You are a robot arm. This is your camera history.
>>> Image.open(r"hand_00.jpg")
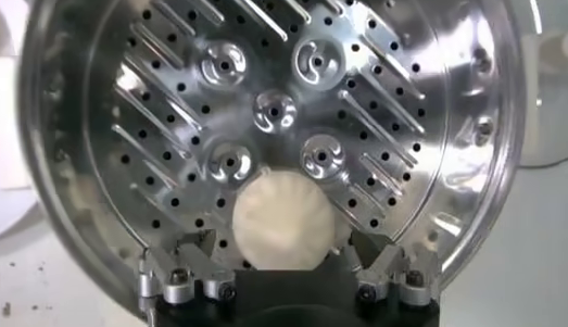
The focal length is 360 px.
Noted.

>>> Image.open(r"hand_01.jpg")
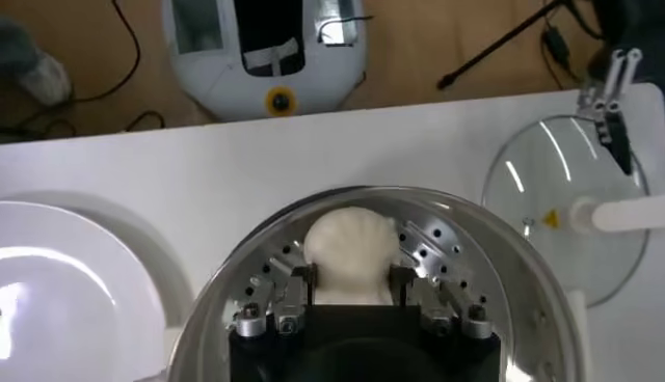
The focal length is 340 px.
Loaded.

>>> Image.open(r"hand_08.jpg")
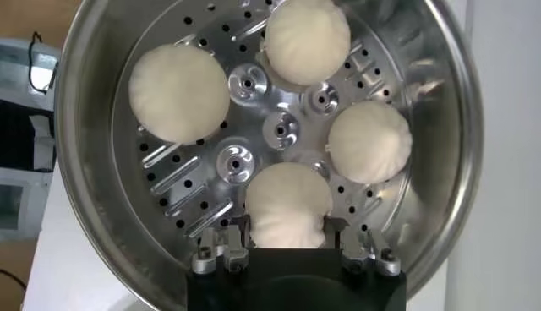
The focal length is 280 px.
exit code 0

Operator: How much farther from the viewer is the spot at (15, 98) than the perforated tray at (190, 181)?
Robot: Around 19.4 in deeper.
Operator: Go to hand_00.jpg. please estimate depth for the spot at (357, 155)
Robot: Around 11.5 in.
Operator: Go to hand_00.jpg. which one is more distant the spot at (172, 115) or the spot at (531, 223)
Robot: The farther one is the spot at (531, 223).
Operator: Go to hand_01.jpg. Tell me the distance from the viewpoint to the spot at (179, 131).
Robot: It's about 16.4 in away.
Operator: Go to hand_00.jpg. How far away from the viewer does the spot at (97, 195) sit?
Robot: It's 9.6 in away.
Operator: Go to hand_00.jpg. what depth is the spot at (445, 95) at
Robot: Close to 11.4 in.
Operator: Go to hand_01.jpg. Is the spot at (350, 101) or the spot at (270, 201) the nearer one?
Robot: The spot at (270, 201), by the look of it.
